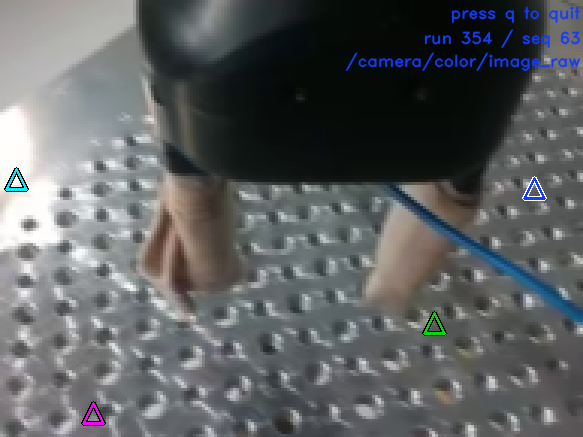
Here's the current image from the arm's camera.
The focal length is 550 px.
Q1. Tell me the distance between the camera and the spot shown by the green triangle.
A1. Its depth is about 20.7 centimeters.

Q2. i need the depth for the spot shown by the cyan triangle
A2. Looks like 24.0 centimeters.

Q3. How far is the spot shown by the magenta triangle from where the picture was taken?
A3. Close to 17.9 centimeters.

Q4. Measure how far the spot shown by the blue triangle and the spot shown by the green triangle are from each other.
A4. Around 9.0 centimeters.

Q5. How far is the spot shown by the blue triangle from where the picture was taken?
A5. That's 25.3 centimeters.

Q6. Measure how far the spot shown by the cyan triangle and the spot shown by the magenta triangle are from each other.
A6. Approximately 11.6 centimeters.

